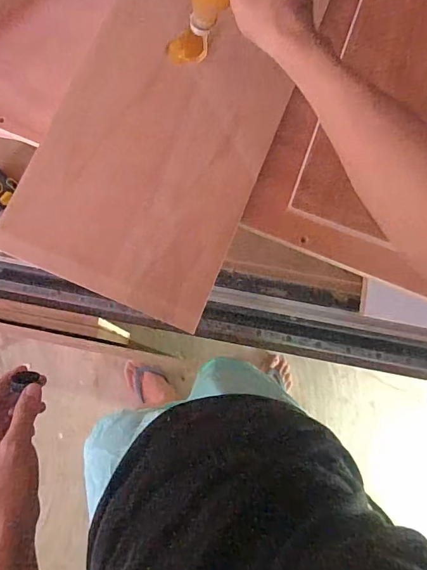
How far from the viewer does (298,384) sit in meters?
1.411

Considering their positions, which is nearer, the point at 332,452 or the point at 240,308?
the point at 332,452

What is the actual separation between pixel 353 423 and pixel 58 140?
1.261 m

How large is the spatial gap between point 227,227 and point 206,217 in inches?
1.14

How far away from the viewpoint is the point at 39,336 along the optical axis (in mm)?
1325

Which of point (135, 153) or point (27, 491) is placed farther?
point (135, 153)

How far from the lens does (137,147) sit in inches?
19.96

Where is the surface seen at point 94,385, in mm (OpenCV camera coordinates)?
(-387, 321, 1340)

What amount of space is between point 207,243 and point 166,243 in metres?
0.051

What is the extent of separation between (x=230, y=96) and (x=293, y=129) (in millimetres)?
95

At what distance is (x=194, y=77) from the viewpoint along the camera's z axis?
1.727 ft

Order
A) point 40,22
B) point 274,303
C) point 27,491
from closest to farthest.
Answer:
point 27,491 → point 40,22 → point 274,303

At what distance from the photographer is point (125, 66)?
1.697ft

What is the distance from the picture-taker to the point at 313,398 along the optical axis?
1.401m

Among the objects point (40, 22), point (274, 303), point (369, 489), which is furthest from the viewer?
point (369, 489)

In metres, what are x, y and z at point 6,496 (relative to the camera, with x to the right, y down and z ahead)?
(-0.185, 0.185, 0.371)

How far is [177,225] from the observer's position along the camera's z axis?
1.657ft

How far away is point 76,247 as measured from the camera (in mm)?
496

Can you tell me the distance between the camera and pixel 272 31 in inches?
13.70

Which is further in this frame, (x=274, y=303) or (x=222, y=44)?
(x=274, y=303)

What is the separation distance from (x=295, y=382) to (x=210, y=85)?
42.97 inches

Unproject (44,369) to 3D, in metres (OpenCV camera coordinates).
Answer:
(-0.552, 0.269, 1.324)

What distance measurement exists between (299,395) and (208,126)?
1.074 m
